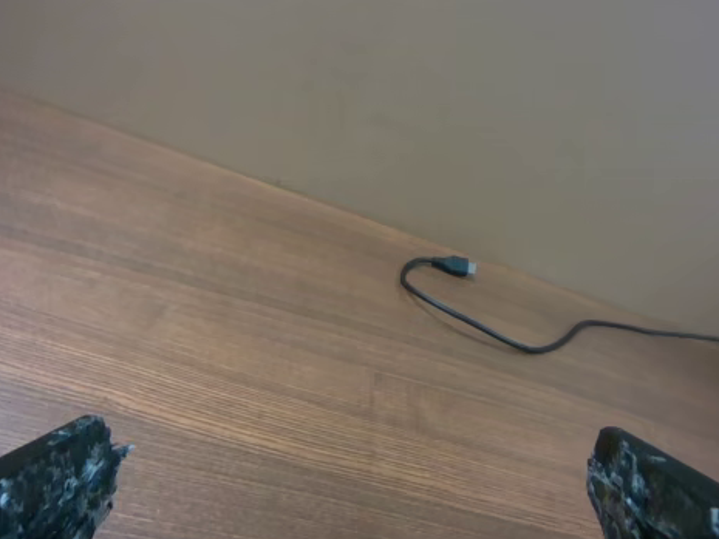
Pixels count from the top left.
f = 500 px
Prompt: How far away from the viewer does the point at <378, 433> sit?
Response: Roughly 33.8 cm.

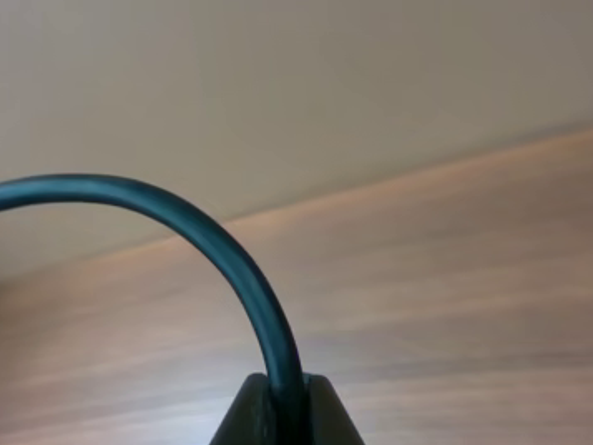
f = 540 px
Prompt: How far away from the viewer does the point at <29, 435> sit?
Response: Roughly 62.7 cm.

